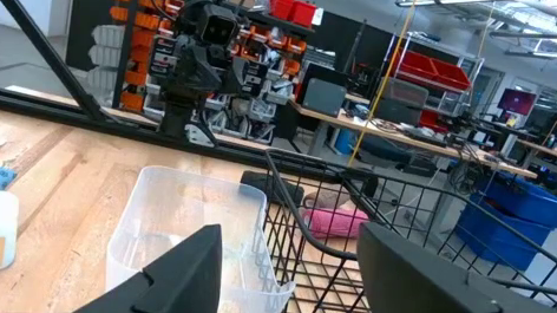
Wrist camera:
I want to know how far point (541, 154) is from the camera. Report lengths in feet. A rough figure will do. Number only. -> 14
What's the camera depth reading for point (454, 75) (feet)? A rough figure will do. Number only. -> 13
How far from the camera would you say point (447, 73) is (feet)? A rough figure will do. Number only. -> 13
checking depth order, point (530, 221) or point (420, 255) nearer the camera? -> point (420, 255)
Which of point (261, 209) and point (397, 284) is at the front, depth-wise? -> point (397, 284)
